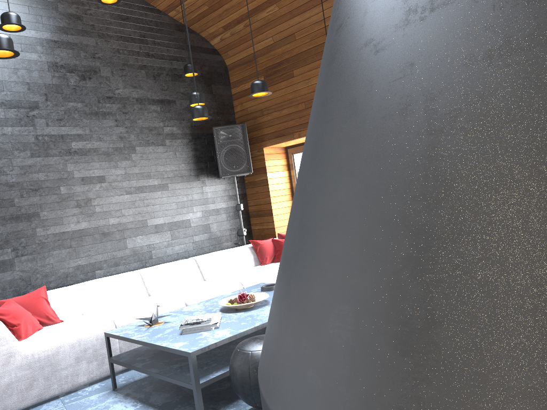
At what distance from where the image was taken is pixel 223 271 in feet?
17.8

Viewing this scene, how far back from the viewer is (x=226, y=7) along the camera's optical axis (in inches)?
241

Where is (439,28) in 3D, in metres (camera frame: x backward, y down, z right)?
(-0.54, -0.20, 0.19)

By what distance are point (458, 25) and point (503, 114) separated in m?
0.12

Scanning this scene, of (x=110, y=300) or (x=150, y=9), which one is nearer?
(x=110, y=300)

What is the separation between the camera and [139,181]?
5.92 metres

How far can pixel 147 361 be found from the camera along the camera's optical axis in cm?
327

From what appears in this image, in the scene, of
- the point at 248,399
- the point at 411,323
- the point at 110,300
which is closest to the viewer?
the point at 411,323

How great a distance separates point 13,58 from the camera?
5.02 m

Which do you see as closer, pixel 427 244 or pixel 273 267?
pixel 427 244

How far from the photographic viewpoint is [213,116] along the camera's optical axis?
6.83 metres

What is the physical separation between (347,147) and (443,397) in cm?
32

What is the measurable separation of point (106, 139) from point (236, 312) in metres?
3.17

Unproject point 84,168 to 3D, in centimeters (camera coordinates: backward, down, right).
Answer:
(-544, -41, -218)

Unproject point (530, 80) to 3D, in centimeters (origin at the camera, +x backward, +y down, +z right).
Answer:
(-45, -12, 25)

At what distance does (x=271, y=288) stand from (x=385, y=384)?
3684mm

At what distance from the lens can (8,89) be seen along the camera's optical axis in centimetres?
497

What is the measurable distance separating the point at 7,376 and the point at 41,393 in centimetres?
28

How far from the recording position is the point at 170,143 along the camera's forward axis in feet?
20.6

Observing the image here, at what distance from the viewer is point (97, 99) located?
18.5 feet

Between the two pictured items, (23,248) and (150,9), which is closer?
(23,248)

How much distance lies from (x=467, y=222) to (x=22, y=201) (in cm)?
531

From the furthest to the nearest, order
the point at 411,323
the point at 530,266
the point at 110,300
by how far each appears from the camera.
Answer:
1. the point at 110,300
2. the point at 411,323
3. the point at 530,266
